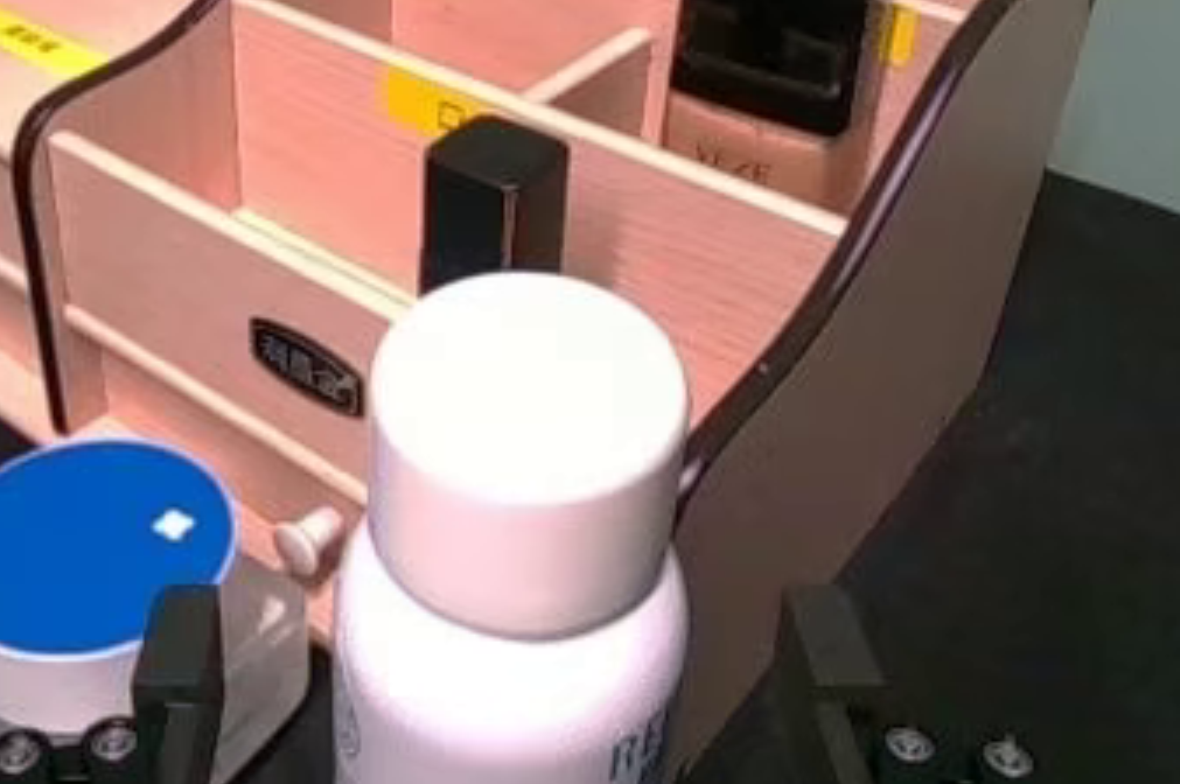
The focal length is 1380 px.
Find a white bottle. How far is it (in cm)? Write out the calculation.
Location: (509, 593)
Endpoints: (337, 598), (684, 603)
Span in the image = √((684 − 337)² + (603 − 598)²) = 347 px
Actual span ≈ 4.0 cm
Depth = focal length × actual span / span in the image = 1380 × 4.0 / 347 = 15.9 cm
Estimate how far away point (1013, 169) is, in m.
0.312
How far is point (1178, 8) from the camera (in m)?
0.444
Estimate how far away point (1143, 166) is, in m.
0.470
